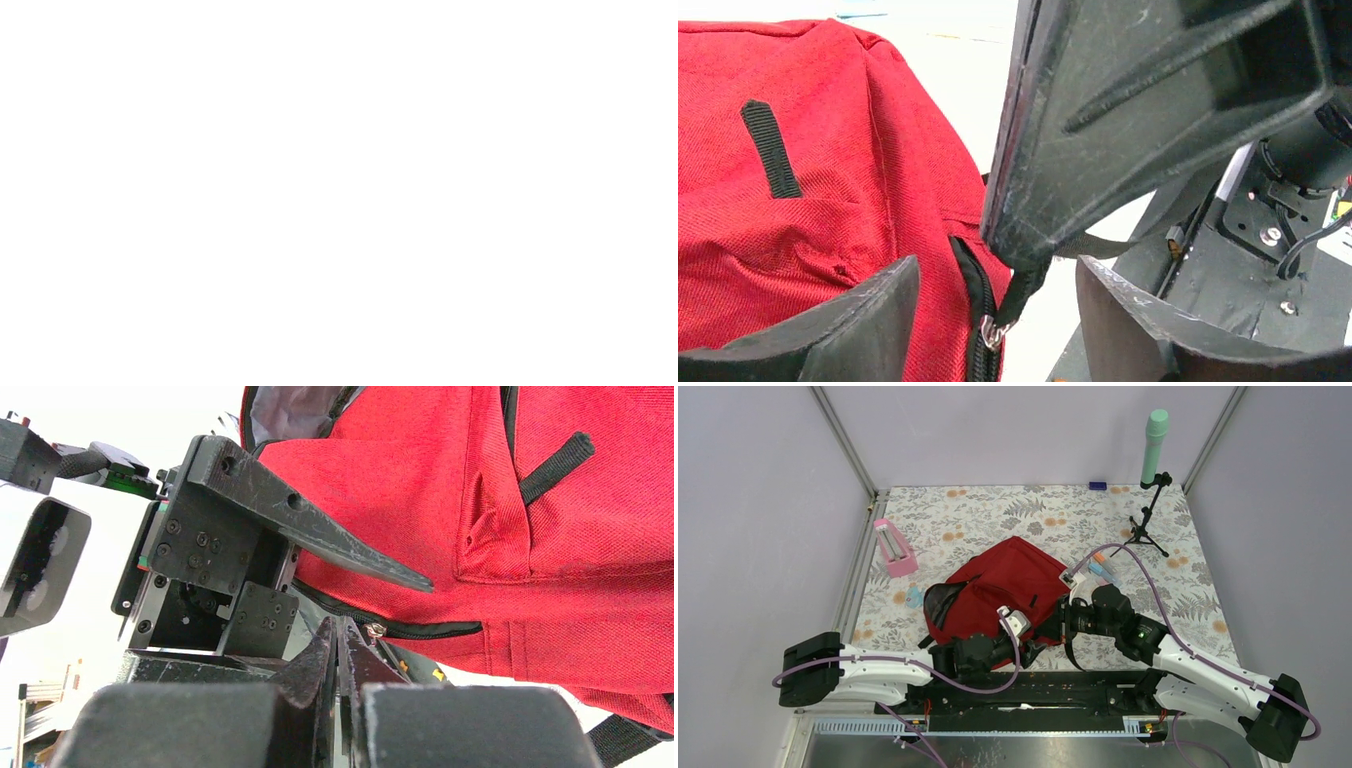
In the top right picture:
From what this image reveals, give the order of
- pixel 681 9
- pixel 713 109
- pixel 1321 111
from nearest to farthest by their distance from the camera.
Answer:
1. pixel 713 109
2. pixel 1321 111
3. pixel 681 9

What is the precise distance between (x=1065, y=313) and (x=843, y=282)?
0.161 m

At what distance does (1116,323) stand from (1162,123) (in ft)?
0.151

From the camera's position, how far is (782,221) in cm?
15.7

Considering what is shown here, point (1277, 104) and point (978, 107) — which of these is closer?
point (1277, 104)

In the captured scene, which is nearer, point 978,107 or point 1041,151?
point 1041,151

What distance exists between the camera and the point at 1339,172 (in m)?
0.321

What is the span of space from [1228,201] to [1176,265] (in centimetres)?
7.1

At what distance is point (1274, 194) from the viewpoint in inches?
13.42

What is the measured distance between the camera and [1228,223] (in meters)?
0.324

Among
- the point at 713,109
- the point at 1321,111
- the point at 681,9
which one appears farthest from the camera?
the point at 681,9

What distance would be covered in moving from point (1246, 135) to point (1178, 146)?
0.014 m

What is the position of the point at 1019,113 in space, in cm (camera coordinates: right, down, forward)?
(0.1, -1.6, 8.8)

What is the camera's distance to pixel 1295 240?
0.320 meters

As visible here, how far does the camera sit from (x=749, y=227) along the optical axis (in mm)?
152

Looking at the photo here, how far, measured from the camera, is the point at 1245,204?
336mm

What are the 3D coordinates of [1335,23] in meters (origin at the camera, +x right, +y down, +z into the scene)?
(0.061, -0.032, 0.084)

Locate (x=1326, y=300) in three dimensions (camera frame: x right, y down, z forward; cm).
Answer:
(22.5, 7.9, 30.5)

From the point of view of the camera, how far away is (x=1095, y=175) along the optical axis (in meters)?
0.096

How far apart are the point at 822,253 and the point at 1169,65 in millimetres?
143

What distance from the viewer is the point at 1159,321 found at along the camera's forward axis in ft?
0.282

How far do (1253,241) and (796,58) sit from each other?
13.19 inches

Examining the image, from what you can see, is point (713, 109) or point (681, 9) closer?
point (713, 109)
